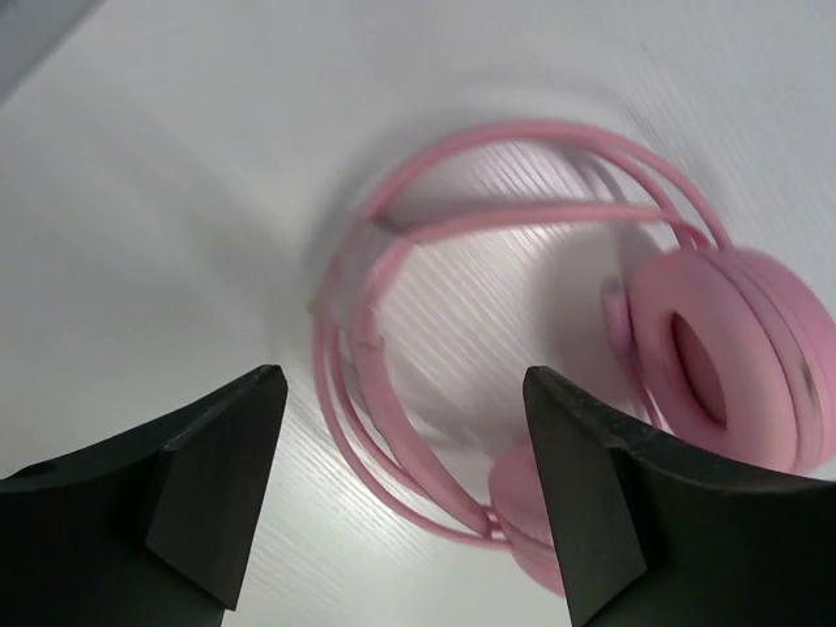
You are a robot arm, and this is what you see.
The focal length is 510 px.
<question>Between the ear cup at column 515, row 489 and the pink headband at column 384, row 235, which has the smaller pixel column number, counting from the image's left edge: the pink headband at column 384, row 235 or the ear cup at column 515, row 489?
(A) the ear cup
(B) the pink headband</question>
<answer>B</answer>
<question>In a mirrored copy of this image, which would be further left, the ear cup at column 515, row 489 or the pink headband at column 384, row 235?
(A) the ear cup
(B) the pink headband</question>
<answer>A</answer>
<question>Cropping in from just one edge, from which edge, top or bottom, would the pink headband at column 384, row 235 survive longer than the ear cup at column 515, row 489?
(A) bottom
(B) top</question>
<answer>A</answer>
